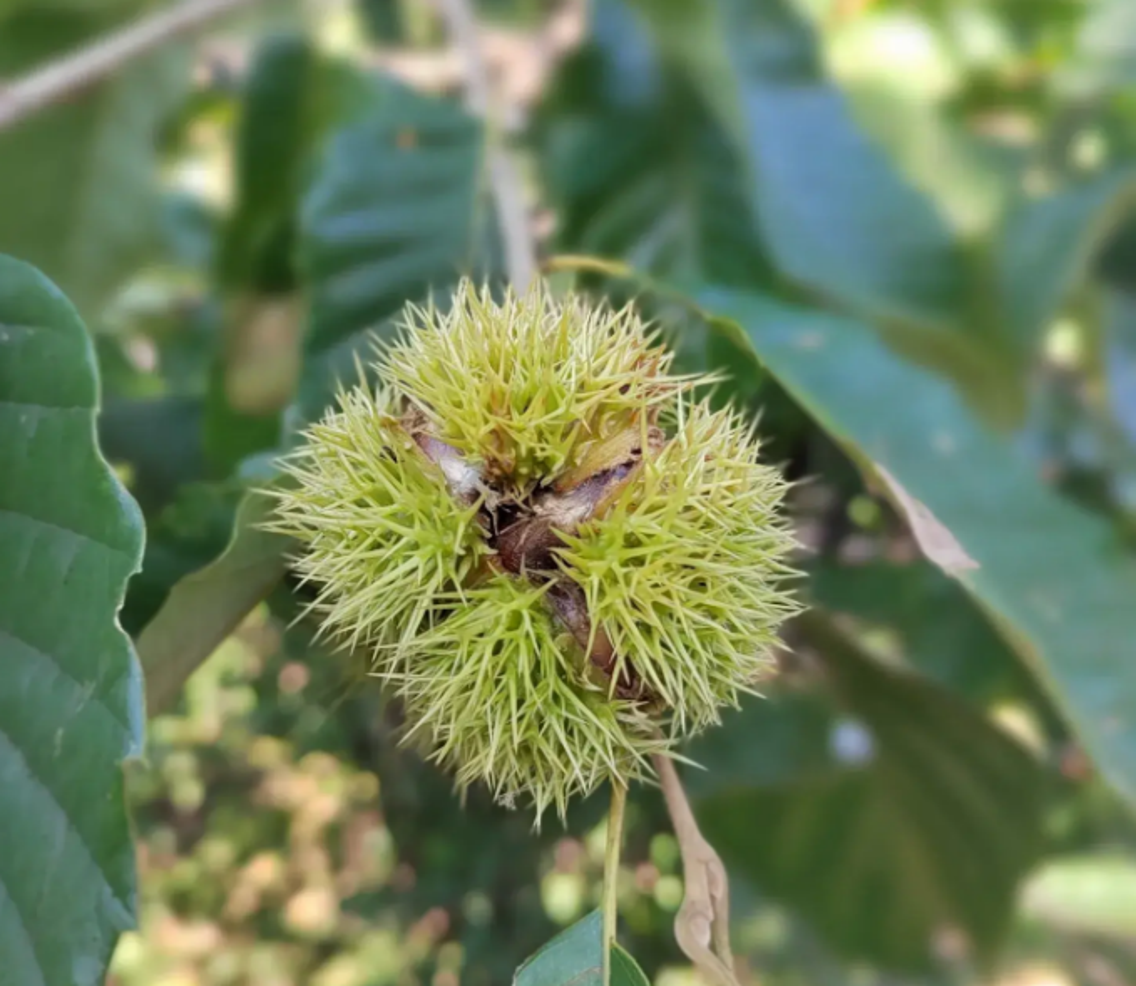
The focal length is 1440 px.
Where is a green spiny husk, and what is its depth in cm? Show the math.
Pixel: (539, 539)
Opposite edges: (378, 359), (705, 725)
Span in the image = √((705 − 378)² + (725 − 359)²) = 491 px
Physical span ≈ 5.2 cm
Depth = focal length × physical span ÷ span in the image = 1440 × 5.2 ÷ 491 = 15.3 cm
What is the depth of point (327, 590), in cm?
15.2
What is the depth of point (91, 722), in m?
0.15
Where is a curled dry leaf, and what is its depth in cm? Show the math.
Pixel: (700, 888)
Opposite edges: (670, 759), (720, 985)
Span in the image = √((720 − 670)² + (985 − 759)²) = 231 px
Physical span ≈ 2.6 cm
Depth = focal length × physical span ÷ span in the image = 1440 × 2.6 ÷ 231 = 16.2 cm
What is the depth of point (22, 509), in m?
0.16
